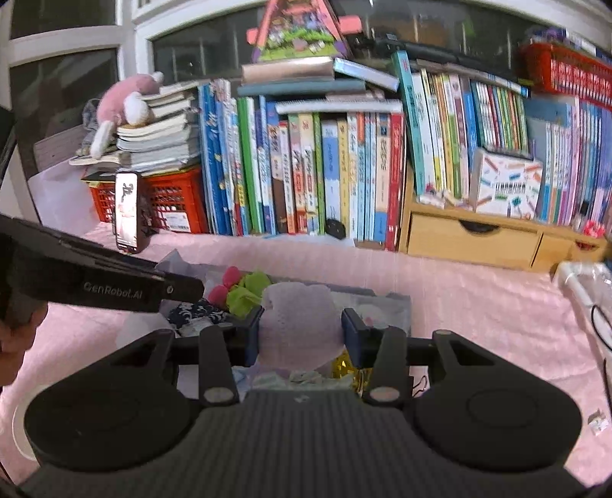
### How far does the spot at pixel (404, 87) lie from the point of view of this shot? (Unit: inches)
14.2

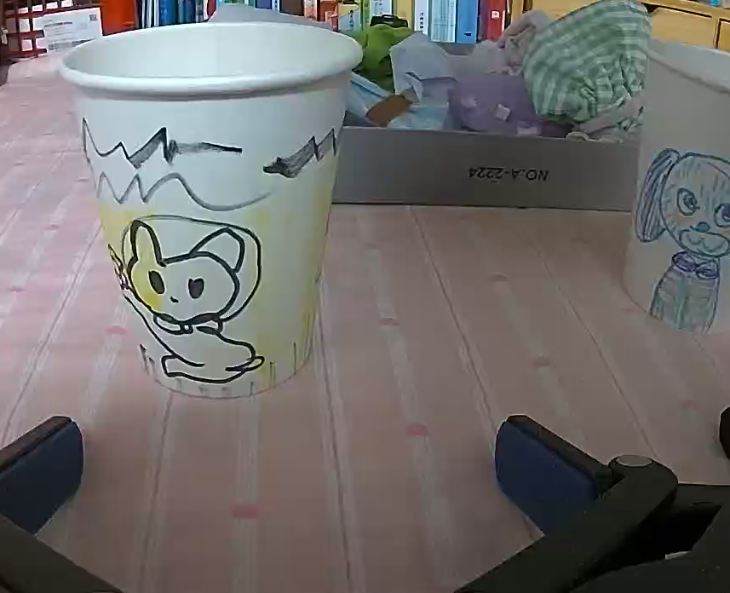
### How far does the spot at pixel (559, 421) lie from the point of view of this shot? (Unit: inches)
6.5

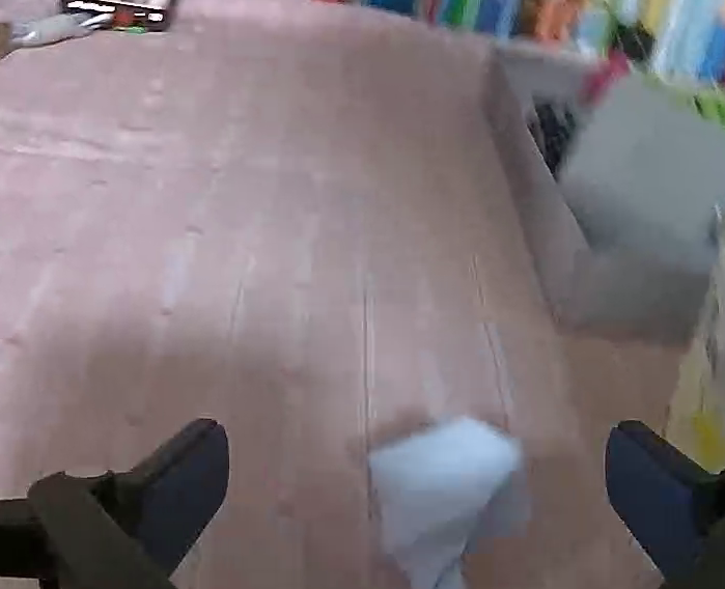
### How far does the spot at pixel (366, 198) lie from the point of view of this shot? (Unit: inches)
12.6

